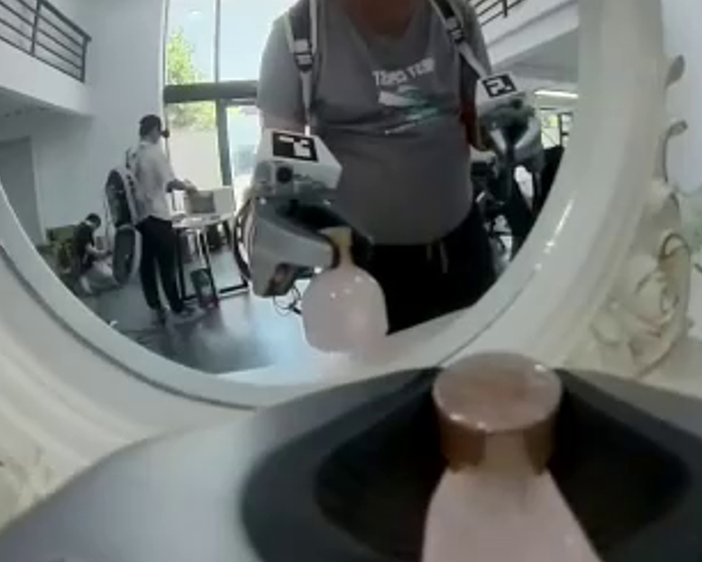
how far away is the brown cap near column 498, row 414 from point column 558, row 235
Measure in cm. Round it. Somewhere around 20 cm.
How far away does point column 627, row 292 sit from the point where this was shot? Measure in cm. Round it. Looks like 24 cm.
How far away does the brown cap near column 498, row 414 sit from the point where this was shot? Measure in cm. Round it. About 8 cm.
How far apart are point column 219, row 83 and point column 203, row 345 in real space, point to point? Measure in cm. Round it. Just about 348 cm.
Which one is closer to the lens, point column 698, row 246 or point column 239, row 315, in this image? That would be point column 698, row 246.
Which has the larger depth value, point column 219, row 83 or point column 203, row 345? Point column 219, row 83, by depth.
